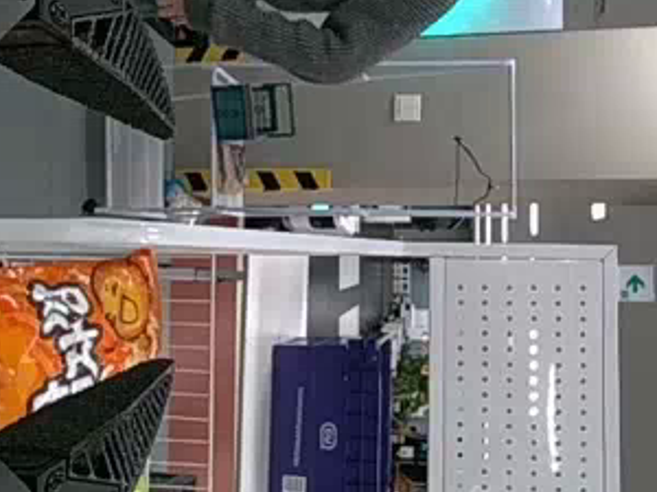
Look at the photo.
camera proximity the surface at column 292, row 274 vs the surface at column 305, row 184 ... the surface at column 292, row 274
real distance the surface at column 292, row 274 to the surface at column 213, row 151 ... 2 feet
lens-to-surface at column 213, row 151 distance ... 6 feet
more distant of the surface at column 220, row 103 / the surface at column 371, row 350 ... the surface at column 220, row 103
closer to viewer the surface at column 307, row 101 vs the surface at column 22, row 119 ... the surface at column 22, row 119
